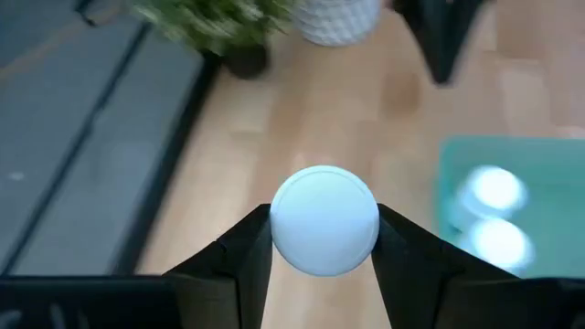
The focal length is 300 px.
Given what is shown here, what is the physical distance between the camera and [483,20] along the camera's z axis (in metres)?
0.405

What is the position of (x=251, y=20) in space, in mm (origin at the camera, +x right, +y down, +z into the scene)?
(-44, -151, 301)

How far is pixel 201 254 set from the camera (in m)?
0.067

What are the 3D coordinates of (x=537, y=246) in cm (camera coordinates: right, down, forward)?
(22.1, 7.1, 26.6)

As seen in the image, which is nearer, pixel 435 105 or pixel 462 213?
pixel 462 213

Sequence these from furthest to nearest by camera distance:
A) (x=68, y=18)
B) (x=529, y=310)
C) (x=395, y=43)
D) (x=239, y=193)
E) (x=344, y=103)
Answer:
(x=68, y=18) → (x=395, y=43) → (x=344, y=103) → (x=239, y=193) → (x=529, y=310)

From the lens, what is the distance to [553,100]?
13.05 inches

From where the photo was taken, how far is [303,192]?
0.095 m

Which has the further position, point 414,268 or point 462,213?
point 462,213

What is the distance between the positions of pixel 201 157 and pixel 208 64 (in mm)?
156

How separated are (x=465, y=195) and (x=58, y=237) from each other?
5.041ft

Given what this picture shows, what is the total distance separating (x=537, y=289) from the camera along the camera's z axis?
0.037 meters

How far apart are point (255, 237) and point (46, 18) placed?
11.187 ft

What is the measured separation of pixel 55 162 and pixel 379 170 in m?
1.999

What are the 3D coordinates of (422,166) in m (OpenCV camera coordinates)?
(0.139, -0.001, 0.322)

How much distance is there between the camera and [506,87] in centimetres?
35.0

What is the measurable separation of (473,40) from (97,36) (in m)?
2.648

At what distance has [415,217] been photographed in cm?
29.7

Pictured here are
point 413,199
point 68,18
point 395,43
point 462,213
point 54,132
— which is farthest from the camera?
point 68,18

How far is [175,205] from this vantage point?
353 millimetres

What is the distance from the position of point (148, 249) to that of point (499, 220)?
1.116 feet

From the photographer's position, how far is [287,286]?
0.288m
